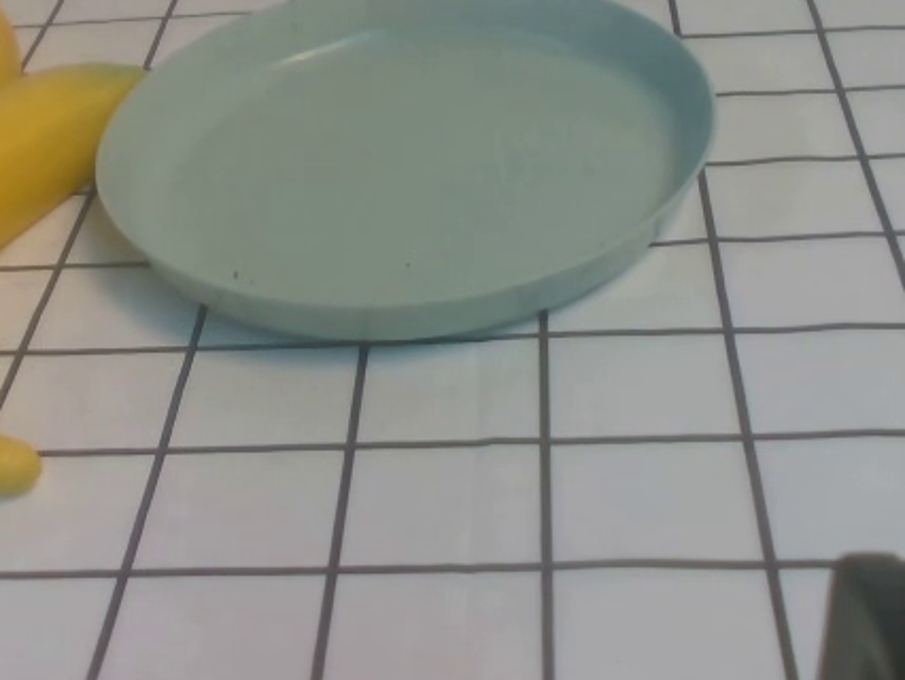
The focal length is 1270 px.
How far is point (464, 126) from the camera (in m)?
0.416
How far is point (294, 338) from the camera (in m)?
0.349
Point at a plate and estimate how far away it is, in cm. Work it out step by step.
Pixel: (408, 158)
Opposite edges: (98, 159), (704, 159)
Apparent size = 704 − 98 = 606 px
True size ≈ 17.9 cm
Depth = focal length × true size ÷ apparent size = 1270 × 17.9 ÷ 606 = 37.5 cm
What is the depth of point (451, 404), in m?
0.326
